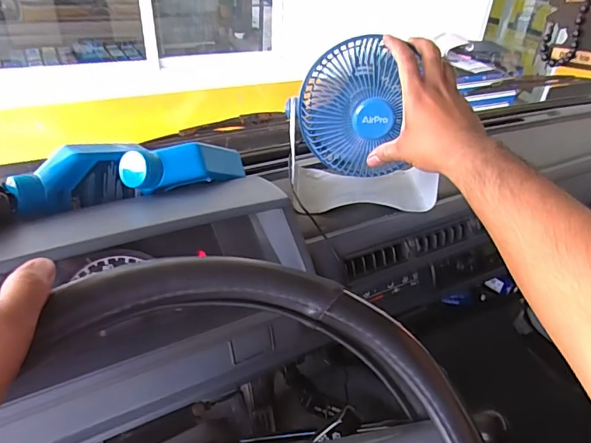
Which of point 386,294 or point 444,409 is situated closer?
point 444,409

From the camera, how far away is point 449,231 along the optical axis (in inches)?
23.03

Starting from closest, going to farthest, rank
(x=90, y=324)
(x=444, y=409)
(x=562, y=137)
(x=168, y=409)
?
(x=90, y=324)
(x=444, y=409)
(x=168, y=409)
(x=562, y=137)

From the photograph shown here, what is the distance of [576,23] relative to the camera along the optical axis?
371 millimetres

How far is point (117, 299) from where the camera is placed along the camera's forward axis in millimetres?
289

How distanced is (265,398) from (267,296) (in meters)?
0.79

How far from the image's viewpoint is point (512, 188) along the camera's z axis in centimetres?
35.7

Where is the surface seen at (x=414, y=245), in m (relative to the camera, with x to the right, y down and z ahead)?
(0.151, 0.031, 0.561)

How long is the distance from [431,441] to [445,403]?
0.091 ft

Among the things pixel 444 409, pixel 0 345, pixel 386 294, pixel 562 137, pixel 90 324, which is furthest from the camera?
pixel 562 137

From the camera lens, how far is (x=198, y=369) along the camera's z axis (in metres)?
0.53

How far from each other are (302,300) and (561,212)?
19.9cm

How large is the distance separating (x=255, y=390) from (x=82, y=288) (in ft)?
2.71

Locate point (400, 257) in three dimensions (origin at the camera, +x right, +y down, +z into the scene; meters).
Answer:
(0.132, 0.045, 0.553)

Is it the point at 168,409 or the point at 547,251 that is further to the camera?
the point at 168,409

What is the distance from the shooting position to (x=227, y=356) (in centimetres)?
53.3

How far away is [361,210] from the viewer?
59.2 centimetres

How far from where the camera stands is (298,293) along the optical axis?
0.32m

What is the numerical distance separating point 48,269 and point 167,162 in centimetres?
22.8

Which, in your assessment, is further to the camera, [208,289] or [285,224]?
[285,224]

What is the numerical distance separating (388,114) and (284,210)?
0.553ft

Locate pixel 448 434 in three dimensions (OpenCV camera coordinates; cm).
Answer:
(10.8, 15.0, 31.0)

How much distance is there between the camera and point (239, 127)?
66.0 cm
